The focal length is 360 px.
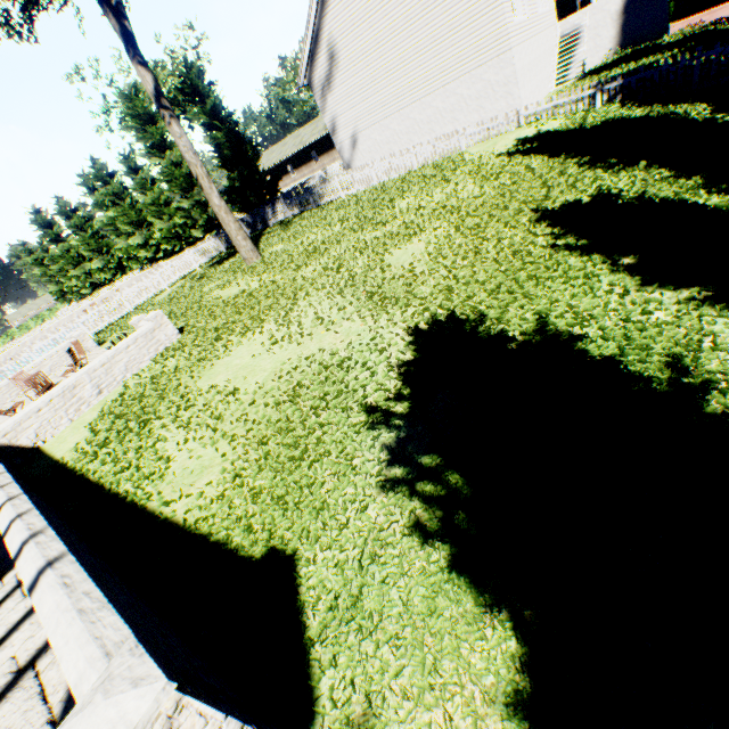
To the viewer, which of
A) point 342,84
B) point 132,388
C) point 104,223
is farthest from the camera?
point 104,223

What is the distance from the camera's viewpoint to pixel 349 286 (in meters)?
8.91

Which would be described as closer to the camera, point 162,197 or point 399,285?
point 399,285

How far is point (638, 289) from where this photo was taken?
17.2ft

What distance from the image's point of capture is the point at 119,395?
30.5 feet

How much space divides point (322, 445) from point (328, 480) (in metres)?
0.49

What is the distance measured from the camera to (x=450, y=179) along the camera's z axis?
1296 centimetres

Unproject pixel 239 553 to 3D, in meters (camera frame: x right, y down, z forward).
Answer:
(-1.37, 2.06, 3.99)

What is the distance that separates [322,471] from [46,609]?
105 inches

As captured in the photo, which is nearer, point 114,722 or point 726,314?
point 114,722

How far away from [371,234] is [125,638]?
1134cm

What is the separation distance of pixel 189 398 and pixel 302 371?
2.58m

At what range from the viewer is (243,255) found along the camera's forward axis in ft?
54.8

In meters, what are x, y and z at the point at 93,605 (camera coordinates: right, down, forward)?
(-1.86, 1.65, 2.50)

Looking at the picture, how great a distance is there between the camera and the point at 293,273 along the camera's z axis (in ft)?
38.9

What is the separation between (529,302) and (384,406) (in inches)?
115

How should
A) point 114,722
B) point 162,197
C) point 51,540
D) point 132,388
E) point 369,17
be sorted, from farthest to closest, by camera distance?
1. point 162,197
2. point 369,17
3. point 132,388
4. point 51,540
5. point 114,722

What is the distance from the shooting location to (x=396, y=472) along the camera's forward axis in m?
4.27

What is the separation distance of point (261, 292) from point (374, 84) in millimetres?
14171

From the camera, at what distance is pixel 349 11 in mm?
17000

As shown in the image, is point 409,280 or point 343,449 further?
point 409,280

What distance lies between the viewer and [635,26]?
19578 mm

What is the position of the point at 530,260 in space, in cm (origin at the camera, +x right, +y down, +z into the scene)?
(310, -195, 683)
